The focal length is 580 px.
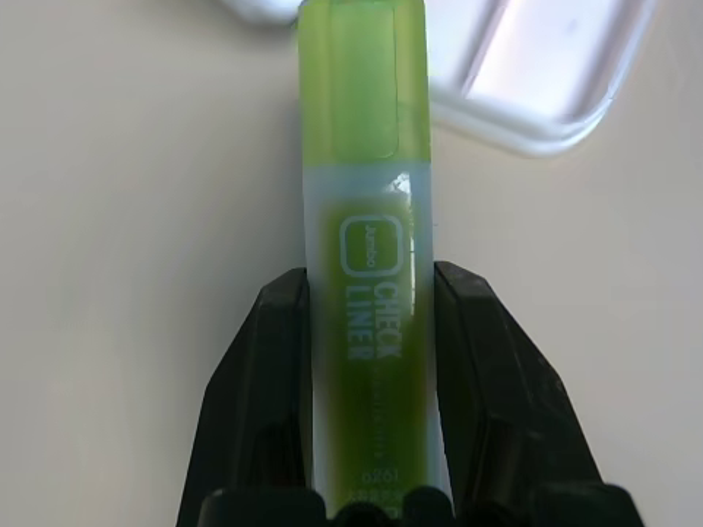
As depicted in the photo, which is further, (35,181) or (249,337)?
(35,181)

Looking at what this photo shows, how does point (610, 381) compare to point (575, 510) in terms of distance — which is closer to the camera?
point (575, 510)

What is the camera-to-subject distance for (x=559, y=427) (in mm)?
77

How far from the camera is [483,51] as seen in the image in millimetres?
178

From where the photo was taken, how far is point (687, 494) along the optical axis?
16.1 cm

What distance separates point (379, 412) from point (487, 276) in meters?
0.076

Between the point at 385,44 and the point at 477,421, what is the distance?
0.071m

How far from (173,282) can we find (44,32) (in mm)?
95

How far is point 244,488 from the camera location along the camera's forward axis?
6.3 centimetres

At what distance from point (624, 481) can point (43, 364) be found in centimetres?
17.4

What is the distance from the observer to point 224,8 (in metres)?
0.182

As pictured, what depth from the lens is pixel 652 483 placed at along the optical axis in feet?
0.531

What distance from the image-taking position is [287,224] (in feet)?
0.575

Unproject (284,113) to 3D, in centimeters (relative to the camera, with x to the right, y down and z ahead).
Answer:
(-2.1, -4.7, 17.9)

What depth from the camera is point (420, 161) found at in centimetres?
11.0

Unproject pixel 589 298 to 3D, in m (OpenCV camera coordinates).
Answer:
(0.069, 0.010, 0.169)

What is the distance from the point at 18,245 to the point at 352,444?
5.23 inches

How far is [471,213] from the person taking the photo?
17.3cm

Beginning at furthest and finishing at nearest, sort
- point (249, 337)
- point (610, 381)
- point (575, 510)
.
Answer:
point (610, 381) > point (249, 337) > point (575, 510)

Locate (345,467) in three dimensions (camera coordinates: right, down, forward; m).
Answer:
(-0.001, 0.039, 0.108)

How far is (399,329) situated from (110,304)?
10.6cm

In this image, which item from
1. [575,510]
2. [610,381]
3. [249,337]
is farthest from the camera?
[610,381]

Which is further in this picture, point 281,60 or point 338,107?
point 281,60
